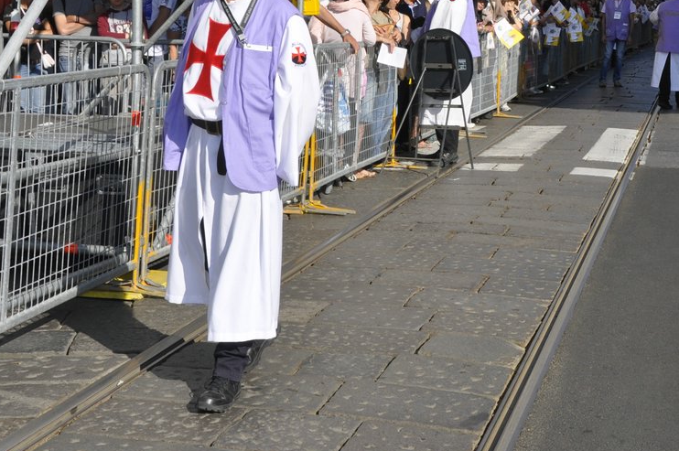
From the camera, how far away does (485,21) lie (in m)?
15.4

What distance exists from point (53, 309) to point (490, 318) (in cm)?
209

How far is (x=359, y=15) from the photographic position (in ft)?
33.5

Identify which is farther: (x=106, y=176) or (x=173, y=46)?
(x=173, y=46)

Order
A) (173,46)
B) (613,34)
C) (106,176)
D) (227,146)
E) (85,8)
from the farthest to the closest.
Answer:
(613,34) → (85,8) → (173,46) → (106,176) → (227,146)

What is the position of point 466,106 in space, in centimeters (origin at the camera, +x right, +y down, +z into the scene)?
(109, -102, 1100)

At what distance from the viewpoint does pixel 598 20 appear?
101 ft

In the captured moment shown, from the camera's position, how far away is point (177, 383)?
205 inches

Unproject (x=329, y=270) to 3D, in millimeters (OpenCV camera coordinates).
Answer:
(-49, 243, 7101)

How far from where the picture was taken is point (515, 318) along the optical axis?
6.12 metres

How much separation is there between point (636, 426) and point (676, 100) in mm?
14221

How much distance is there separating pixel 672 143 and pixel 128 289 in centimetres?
849

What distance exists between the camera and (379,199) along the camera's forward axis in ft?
31.0

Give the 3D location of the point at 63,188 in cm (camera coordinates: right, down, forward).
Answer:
(-121, -17, 583)

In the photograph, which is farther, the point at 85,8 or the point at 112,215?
the point at 85,8

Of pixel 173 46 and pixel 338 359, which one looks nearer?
pixel 338 359

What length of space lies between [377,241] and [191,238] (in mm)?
2914

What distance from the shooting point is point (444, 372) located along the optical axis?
5.26 meters

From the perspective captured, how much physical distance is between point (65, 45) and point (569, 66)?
17.4 metres

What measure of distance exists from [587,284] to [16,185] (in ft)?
10.1

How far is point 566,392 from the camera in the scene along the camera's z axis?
508 cm

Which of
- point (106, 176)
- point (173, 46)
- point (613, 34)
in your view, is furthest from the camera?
point (613, 34)

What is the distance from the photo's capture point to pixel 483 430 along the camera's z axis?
461 centimetres
